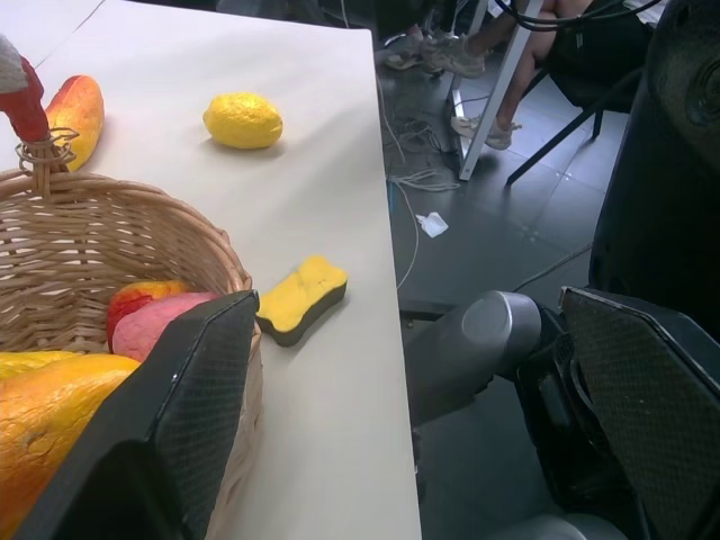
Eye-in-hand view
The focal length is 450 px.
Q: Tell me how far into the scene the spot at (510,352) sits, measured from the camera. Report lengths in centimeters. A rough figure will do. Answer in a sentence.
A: Looking through the camera, the spot at (510,352) is about 42 centimeters away.
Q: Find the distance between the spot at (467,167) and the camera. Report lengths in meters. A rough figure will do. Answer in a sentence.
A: The distance from the camera to the spot at (467,167) is 1.36 meters.
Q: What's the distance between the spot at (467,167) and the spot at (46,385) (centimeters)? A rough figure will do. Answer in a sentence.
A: A straight line from the spot at (467,167) to the spot at (46,385) would be 134 centimeters long.
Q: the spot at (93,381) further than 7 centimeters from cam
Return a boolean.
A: True
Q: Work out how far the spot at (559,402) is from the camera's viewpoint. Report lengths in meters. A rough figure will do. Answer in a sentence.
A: The distance between the lens and the spot at (559,402) is 0.38 meters.
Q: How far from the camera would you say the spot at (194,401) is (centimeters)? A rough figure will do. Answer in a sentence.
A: The camera sees the spot at (194,401) at a depth of 7 centimeters.
